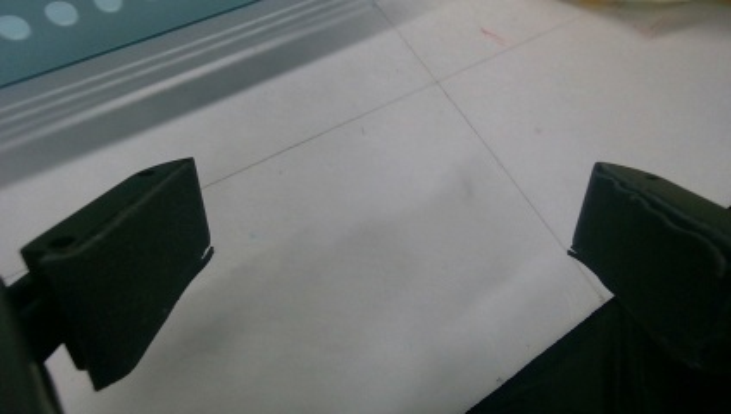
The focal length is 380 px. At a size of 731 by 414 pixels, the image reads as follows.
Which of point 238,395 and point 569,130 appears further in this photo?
point 569,130

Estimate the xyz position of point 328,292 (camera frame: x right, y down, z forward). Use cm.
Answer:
(-1.2, 2.8, 12.5)

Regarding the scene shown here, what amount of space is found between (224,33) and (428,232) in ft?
0.39

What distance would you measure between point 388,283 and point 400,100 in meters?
0.08

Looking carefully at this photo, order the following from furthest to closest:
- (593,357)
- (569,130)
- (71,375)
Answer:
(569,130) → (593,357) → (71,375)

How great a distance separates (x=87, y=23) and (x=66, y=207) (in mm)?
65

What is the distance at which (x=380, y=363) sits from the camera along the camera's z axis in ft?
0.39

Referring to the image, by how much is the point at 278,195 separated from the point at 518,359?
10.0 cm

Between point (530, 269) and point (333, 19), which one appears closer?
point (530, 269)

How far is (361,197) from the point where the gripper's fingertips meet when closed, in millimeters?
32

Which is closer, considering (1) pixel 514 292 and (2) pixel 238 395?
(2) pixel 238 395

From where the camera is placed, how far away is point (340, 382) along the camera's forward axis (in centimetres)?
11.5

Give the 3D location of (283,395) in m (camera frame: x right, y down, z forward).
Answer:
(-0.025, 0.057, 0.112)

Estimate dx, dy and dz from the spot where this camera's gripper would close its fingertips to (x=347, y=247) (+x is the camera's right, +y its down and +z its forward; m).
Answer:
(-0.011, 0.019, 0.024)

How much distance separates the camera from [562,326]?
0.426ft

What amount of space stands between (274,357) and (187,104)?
0.329 ft

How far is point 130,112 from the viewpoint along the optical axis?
14.1 cm

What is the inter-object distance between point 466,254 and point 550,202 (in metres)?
0.04

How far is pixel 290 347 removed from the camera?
11.7 cm

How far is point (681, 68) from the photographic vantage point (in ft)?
0.60

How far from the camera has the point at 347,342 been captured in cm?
12.0

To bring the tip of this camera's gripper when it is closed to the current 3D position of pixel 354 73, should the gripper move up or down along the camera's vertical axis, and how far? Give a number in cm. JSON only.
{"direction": "up", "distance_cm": 5.3}

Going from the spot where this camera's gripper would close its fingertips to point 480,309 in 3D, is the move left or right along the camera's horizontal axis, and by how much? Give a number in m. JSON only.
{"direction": "right", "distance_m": 0.035}

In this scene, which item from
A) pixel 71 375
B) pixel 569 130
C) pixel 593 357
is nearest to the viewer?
pixel 71 375

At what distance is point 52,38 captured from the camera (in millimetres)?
129

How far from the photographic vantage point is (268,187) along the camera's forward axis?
0.14 meters

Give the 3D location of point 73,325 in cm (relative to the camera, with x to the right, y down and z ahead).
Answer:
(-4.2, 1.7, 5.3)
